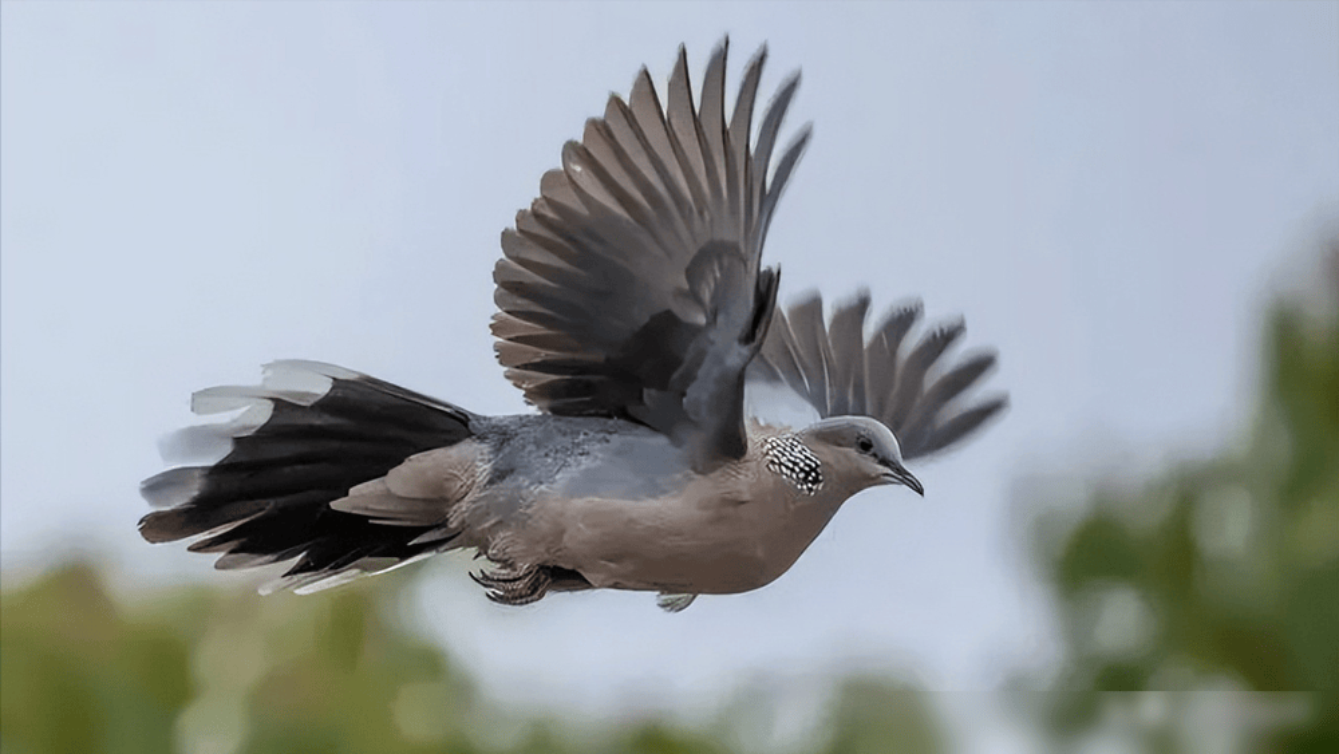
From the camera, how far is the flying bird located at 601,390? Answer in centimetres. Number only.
82.8
